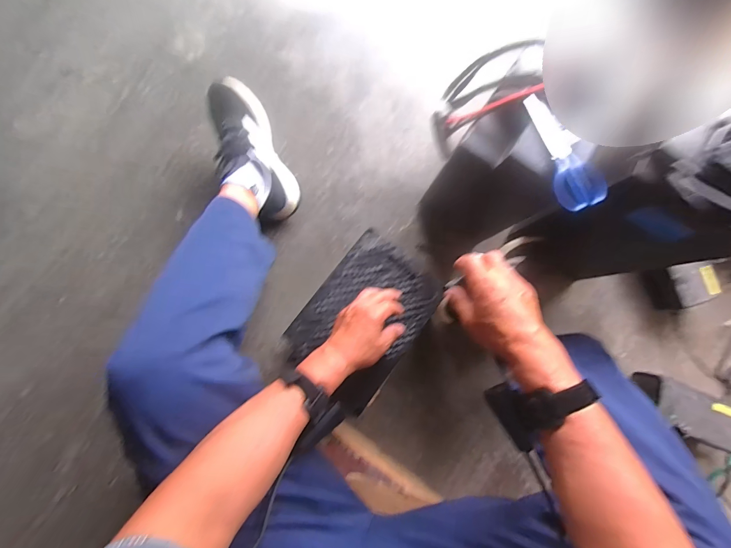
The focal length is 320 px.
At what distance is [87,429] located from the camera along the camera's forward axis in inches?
24.10

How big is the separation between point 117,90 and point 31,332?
1.741 feet

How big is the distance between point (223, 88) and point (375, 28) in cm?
45.0

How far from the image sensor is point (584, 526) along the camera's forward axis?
0.926 feet

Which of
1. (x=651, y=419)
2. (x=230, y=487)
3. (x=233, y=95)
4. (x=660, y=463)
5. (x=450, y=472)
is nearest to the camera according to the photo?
(x=230, y=487)

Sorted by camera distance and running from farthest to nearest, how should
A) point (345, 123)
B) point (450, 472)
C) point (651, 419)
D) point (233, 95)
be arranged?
point (345, 123), point (450, 472), point (233, 95), point (651, 419)

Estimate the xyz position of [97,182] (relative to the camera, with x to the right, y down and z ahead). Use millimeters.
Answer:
(-580, -198, 701)

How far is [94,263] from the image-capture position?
64.5 centimetres

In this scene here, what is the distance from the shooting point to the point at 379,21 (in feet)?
2.656

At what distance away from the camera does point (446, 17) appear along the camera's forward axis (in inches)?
31.69

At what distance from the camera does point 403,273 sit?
55.4cm

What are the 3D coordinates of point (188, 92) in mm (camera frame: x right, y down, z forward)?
(-385, -394, 705)

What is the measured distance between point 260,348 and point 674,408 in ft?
2.731

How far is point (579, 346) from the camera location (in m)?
0.526

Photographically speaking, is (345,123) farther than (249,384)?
Yes

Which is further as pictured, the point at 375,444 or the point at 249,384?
the point at 375,444

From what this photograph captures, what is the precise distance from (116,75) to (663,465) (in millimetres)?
1127

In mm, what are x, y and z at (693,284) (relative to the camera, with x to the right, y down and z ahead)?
(681, 22, 674)

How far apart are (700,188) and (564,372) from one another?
0.296 m

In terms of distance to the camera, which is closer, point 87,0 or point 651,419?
point 651,419

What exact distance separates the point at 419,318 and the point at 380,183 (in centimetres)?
35.5

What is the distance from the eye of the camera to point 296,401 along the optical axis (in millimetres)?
383

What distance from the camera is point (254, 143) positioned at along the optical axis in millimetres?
610
